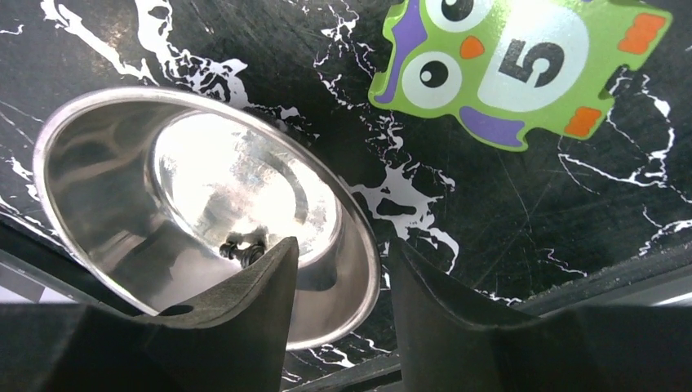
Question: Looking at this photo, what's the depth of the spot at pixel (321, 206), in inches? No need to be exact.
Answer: The depth is 6 in.

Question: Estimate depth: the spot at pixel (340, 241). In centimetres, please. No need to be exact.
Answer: Depth: 17 cm.

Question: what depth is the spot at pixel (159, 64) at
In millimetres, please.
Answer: 137 mm from the camera.

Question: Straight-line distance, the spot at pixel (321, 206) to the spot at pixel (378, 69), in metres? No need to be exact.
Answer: About 0.07 m, straight-line.

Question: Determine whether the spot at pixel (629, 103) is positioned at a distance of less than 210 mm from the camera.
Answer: Yep.

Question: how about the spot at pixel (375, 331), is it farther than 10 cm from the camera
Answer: Yep.

